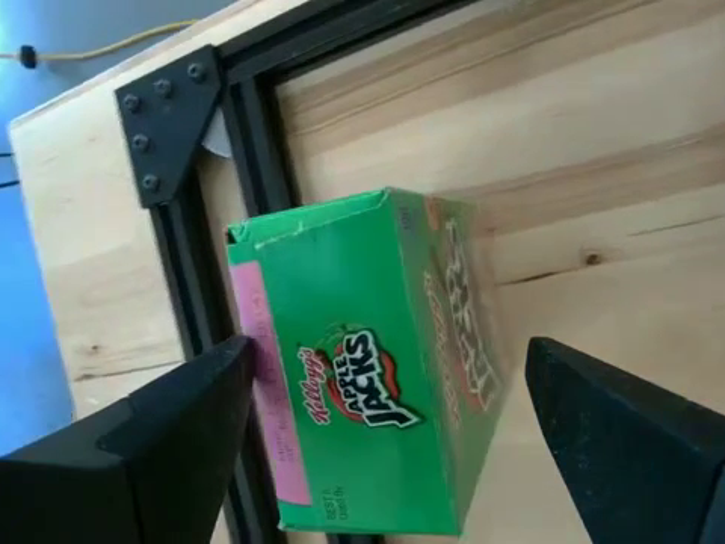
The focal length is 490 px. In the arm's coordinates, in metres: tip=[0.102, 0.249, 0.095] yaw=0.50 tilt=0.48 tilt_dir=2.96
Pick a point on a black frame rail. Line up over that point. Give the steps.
Black frame rail: pixel (225, 76)
Going straight down, the gripper lands at: (397, 361)
Error right in the picture ≈ -0.108 m
Error up in the picture ≈ 0.105 m
Picture right, in the arm's axes = (cos(yaw), sin(yaw)) = (cos(0.50), sin(0.50)) = (0.878, 0.479)
Picture up, in the arm's axes = (-sin(yaw), cos(yaw)) = (-0.479, 0.878)
Move = error right * picture right + error up * picture up = -0.108 * (0.878, 0.479) + 0.105 * (-0.479, 0.878) = (-0.145, 0.040) m
New position = tip + move = (0.102, 0.249) + (-0.145, 0.040) = (-0.043, 0.289) m
Distance to move = sqrt((-0.145)^2 + 0.040^2) = 0.150 m
Lined up before the move (within 0.02 m)? 0.150 >= 0.02, so no
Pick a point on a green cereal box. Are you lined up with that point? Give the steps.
Green cereal box: pixel (364, 299)
Going straight down, the gripper lands at: (397, 361)
Error right in the picture ≈ -0.002 m
Error up in the picture ≈ 0.015 m
Picture right, in the arm's axes = (cos(yaw), sin(yaw)) = (cos(0.50), sin(0.50)) = (0.878, 0.479)
Picture up, in the arm's axes = (-sin(yaw), cos(yaw)) = (-0.479, 0.878)
Move = error right * picture right + error up * picture up = -0.002 * (0.878, 0.479) + 0.015 * (-0.479, 0.878) = (-0.009, 0.012) m
New position = tip + move = (0.102, 0.249) + (-0.009, 0.012) = (0.093, 0.261) m
Distance to move = sqrt((-0.009)^2 + 0.012^2) = 0.015 m
Lined up (within 0.02 m)? 0.015 < 0.02, so yes
